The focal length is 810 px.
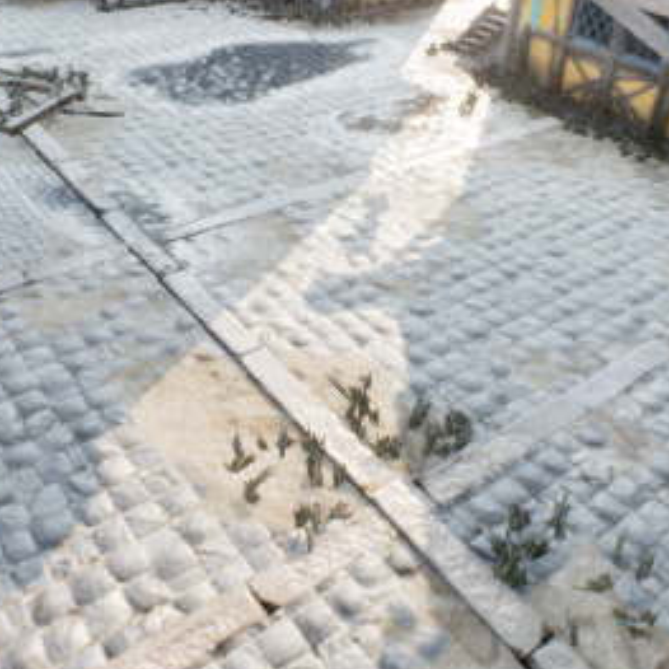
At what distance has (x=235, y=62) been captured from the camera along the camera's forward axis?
13.1 metres

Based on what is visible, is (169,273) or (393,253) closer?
(169,273)

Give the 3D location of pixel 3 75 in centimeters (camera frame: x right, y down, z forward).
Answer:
(-510, -401, 1195)

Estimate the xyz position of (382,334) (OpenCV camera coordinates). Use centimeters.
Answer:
(44, -5, 761)

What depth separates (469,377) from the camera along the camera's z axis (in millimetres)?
7226

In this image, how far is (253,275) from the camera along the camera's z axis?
26.9 ft

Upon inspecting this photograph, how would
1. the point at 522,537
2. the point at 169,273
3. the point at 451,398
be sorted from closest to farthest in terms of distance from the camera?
the point at 522,537, the point at 451,398, the point at 169,273

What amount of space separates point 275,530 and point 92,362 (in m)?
2.28

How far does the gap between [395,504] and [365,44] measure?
10.6 m

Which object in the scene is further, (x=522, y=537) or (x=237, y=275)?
(x=237, y=275)

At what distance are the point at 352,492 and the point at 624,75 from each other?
27.0 feet

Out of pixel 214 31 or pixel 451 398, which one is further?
pixel 214 31

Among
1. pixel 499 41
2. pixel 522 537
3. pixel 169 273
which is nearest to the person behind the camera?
pixel 522 537

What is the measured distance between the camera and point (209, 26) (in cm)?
1457

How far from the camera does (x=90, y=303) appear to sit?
301 inches

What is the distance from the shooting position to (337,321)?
7.71 metres

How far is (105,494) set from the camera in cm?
598

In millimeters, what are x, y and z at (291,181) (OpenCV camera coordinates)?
(-534, -1916, 9835)

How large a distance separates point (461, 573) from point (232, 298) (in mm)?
3415

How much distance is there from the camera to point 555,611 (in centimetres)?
555

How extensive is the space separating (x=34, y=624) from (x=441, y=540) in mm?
2581

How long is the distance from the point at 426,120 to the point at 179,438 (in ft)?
23.0

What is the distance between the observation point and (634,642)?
17.8 feet
